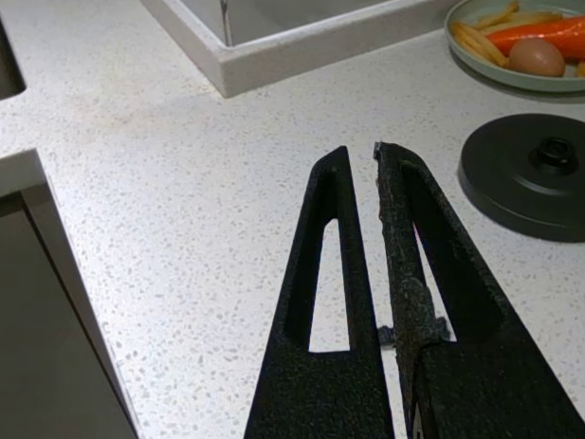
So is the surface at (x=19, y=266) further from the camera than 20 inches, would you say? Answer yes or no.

Yes.

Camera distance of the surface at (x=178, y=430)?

13.9 inches.

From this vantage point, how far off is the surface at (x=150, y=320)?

16.1 inches.

